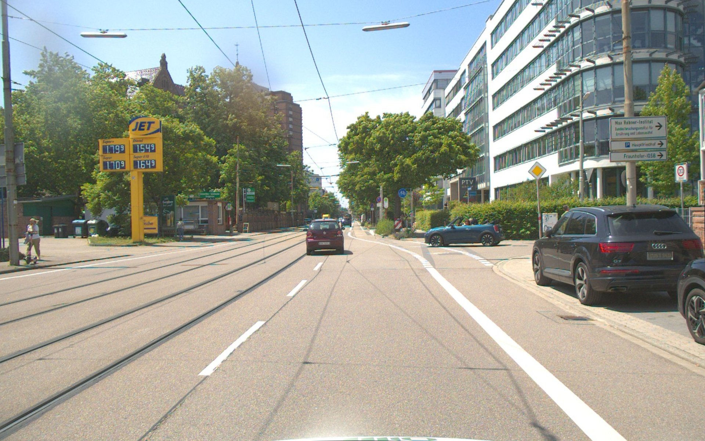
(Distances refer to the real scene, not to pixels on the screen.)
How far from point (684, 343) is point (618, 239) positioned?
113 inches

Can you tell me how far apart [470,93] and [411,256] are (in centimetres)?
5124

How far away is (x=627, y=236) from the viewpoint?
1002cm

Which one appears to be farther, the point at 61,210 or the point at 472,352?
the point at 61,210

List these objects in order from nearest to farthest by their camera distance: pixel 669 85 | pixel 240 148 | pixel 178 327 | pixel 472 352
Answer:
pixel 472 352 < pixel 178 327 < pixel 669 85 < pixel 240 148

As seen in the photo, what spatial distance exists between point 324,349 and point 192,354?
1.56 meters

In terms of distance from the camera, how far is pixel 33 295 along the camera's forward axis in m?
13.6

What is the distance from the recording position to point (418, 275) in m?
16.5

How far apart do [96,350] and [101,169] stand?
45499mm

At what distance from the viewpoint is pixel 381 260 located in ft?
71.3

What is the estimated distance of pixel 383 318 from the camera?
954 cm

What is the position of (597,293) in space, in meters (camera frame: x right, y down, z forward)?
(4.25, 1.29, 10.54)

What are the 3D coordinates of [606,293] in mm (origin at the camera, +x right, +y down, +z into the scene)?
(4433, 1305, 10616)

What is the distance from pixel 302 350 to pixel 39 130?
58640mm

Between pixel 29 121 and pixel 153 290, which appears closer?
pixel 153 290

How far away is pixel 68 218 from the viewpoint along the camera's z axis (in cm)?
5862

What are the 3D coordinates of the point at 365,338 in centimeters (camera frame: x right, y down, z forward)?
(9, 154, 787)

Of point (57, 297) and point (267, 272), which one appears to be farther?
point (267, 272)

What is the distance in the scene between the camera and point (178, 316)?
9.84 metres

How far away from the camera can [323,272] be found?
691 inches

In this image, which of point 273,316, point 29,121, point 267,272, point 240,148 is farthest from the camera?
point 240,148

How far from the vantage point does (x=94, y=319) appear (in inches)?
384

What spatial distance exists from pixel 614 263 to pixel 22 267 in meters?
21.6
